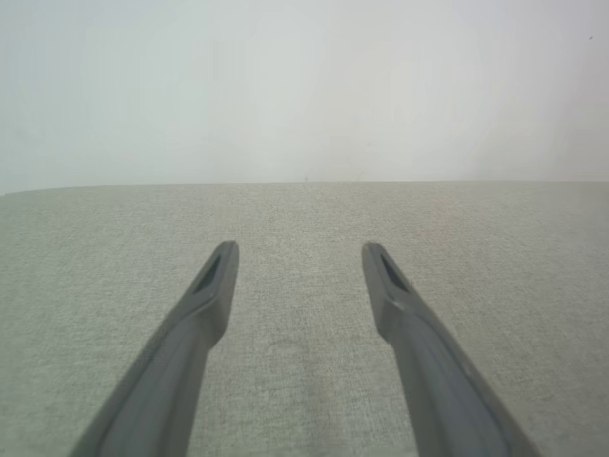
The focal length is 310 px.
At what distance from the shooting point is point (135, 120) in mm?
483

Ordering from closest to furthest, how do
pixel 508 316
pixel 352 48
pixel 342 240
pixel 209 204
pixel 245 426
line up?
pixel 245 426, pixel 508 316, pixel 342 240, pixel 209 204, pixel 352 48

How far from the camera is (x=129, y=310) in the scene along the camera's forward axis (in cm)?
19.2

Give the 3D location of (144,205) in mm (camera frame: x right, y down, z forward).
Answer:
(-165, -24, 309)

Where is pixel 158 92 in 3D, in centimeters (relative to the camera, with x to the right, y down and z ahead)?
(-22.8, -21.1, 47.1)

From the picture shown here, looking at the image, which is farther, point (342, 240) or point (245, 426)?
point (342, 240)

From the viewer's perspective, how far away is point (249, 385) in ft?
0.518

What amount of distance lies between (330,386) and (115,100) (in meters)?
0.517

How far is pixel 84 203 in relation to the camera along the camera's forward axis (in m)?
0.312

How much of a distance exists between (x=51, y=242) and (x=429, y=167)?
0.612m

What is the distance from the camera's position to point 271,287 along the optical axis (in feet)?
0.707

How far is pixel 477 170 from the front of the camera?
25.54 inches

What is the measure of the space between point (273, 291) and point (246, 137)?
1.257ft

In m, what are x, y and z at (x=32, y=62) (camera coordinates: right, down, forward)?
(-0.394, -0.242, 0.418)

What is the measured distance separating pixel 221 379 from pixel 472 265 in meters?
0.211

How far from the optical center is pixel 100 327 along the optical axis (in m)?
0.180

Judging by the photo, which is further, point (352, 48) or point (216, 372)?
point (352, 48)

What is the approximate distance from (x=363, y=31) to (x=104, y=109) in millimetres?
422

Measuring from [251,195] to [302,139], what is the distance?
9.55 inches

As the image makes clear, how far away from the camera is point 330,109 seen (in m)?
0.534

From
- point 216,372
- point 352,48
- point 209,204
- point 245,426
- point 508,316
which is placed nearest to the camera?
point 245,426

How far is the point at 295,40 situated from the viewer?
1.558 ft
